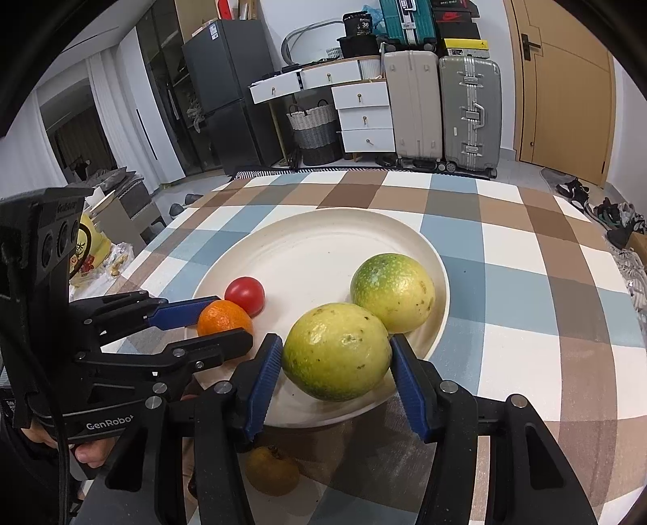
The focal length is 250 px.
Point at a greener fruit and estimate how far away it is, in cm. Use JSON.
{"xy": [392, 292], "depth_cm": 13.8}
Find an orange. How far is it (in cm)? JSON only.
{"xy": [223, 319], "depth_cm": 14.9}
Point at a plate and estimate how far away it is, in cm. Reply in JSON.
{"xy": [316, 250], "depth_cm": 24.8}
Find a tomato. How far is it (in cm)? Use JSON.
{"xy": [245, 295], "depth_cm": 18.1}
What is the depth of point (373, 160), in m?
1.707
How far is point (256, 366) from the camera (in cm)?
8.6
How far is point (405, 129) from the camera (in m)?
1.369
